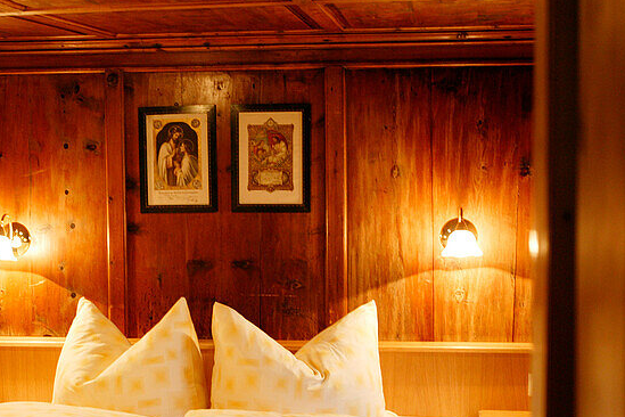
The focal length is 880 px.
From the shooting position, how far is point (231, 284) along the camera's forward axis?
13.9 ft

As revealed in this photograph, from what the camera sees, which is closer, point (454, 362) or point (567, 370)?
point (567, 370)

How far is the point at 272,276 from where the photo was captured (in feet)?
13.9

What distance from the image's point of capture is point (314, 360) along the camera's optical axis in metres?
3.88

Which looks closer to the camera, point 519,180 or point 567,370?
point 567,370

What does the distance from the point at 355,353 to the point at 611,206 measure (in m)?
3.08

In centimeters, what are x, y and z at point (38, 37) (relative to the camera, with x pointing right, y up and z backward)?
(-121, 76, -379)

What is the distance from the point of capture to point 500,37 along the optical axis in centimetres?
407

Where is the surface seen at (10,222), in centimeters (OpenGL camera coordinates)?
(-152, -7, -426)

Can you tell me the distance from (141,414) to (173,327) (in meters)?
0.44

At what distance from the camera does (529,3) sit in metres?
3.30

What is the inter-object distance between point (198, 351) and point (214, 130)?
3.49 ft

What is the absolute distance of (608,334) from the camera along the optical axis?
0.93m

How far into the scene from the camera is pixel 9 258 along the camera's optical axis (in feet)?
13.6

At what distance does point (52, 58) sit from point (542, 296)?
3.54m

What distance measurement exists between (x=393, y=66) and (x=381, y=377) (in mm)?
1449

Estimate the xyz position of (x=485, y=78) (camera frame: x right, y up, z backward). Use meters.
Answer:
(0.79, 0.60, -4.20)

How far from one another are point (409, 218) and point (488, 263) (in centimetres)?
42

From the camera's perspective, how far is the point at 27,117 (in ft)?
14.0

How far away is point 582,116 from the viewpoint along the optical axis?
3.47 ft
